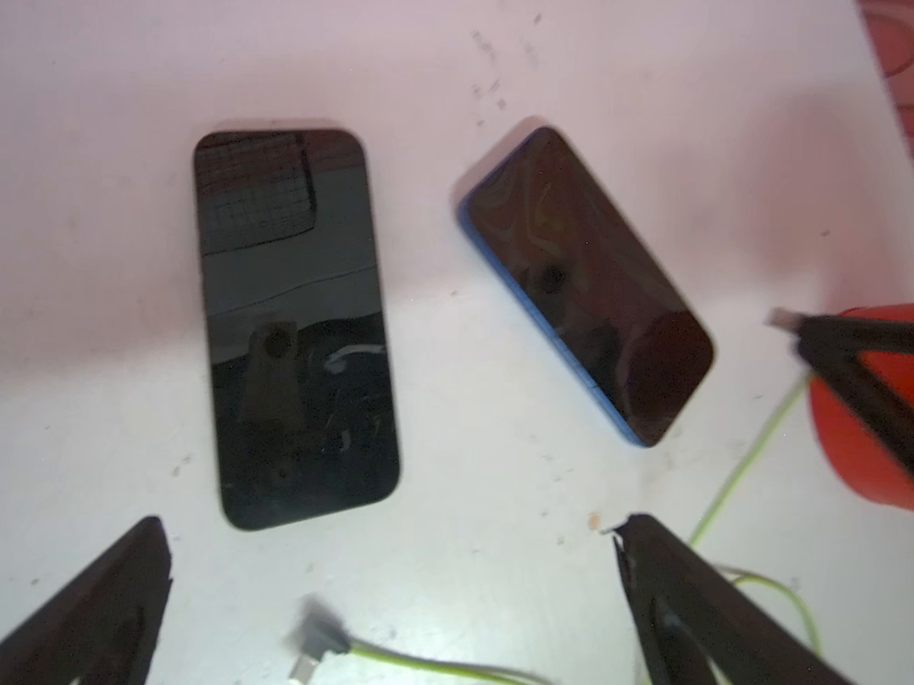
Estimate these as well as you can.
Operator: What would the tilted blue-edged phone @ column 587, row 283 measure tip to tip in metres? Roughly is fine. Format: JSON
Robot: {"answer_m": 0.15}
Operator: For the black phone @ column 299, row 328 and the tilted blue-edged phone @ column 587, row 283, which is farther from the camera? Format: JSON
Robot: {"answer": "tilted blue-edged phone"}
Operator: Depth reading at the loose plug @ column 323, row 637 in metres? Roughly is fine. Format: JSON
Robot: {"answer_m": 0.18}
Operator: How wide is the black phone @ column 299, row 328 from the gripper's point of view in metres? Roughly is fine. Format: JSON
Robot: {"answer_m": 0.07}
